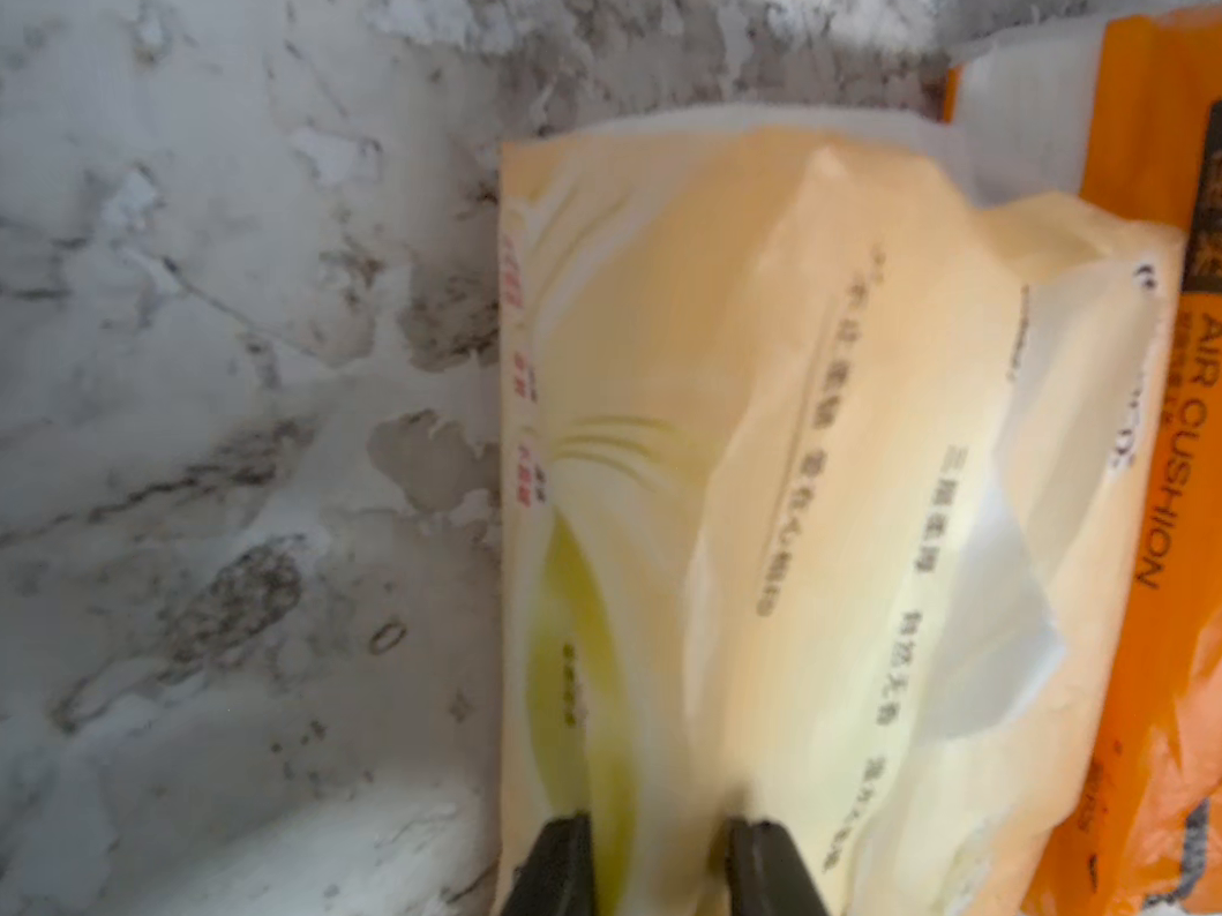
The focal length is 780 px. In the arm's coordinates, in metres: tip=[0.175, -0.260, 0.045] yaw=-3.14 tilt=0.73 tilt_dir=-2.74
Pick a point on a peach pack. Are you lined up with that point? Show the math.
Peach pack: pixel (801, 489)
Going straight down, the gripper lands at: (525, 732)
Offset right in the image ≈ 0.000 m
Offset up in the image ≈ 0.048 m
Image right, in the arm's axes = (cos(yaw), sin(yaw)) = (cos(-3.14), sin(-3.14)) = (-1.000, -0.002)
Image up, in the arm's axes = (-sin(yaw), cos(yaw)) = (0.002, -1.000)
Move = offset right * image right + offset up * image up = 0.000 * (-1.000, -0.002) + 0.048 * (0.002, -1.000) = (0.000, -0.048) m
Target = tip + move = (0.175, -0.260) + (0.000, -0.048) = (0.175, -0.308) m
Distance to move = sqrt(0.000^2 + (-0.048)^2) = 0.048 m
Lined up (within 0.02 m)? 0.048 >= 0.02, so no
